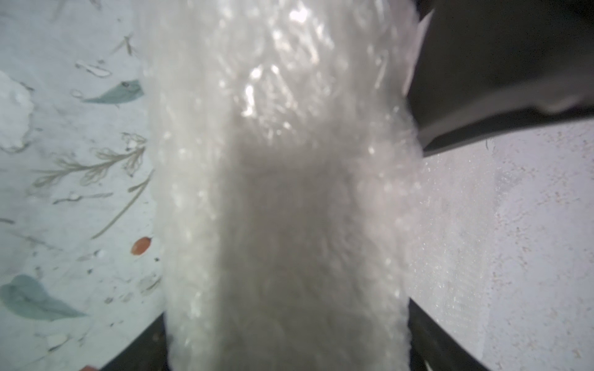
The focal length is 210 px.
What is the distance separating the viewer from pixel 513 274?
1.127 feet

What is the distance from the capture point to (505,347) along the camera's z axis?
330mm

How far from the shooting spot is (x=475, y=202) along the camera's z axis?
0.324 meters

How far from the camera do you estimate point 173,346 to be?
7.5cm

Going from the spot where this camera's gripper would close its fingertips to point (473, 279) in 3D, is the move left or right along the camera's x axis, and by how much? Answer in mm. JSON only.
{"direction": "right", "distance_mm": 290}

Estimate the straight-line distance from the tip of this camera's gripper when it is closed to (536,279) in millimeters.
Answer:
451

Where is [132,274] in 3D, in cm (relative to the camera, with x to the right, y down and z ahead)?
(-7.1, 3.8, 9.1)

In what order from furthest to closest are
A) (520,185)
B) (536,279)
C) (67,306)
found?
(520,185)
(536,279)
(67,306)

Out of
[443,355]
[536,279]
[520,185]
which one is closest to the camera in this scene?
[443,355]

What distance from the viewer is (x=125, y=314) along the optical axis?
9.1 cm

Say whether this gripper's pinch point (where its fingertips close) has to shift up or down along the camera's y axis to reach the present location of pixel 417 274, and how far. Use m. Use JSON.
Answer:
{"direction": "down", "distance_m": 0.047}

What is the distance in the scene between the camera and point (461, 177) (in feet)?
0.961

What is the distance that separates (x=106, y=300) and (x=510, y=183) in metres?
0.549

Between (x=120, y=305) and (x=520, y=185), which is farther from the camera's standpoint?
(x=520, y=185)

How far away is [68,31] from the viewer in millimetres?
77

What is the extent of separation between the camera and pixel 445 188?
266 mm

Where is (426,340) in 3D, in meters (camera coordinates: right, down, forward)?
(0.043, 0.048, 0.067)

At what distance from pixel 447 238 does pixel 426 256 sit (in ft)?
0.191

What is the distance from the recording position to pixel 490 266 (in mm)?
367

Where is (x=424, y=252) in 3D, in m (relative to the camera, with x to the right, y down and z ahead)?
(0.152, 0.077, 0.242)

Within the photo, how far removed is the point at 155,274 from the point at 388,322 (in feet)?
0.355

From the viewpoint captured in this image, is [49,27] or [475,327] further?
[475,327]

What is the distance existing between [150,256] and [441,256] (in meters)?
0.315

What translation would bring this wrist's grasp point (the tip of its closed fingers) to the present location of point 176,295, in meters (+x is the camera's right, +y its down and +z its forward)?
(-0.055, -0.001, 0.001)

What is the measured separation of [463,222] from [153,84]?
389 millimetres

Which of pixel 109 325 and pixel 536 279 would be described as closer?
pixel 109 325

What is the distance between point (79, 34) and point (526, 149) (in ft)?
1.870
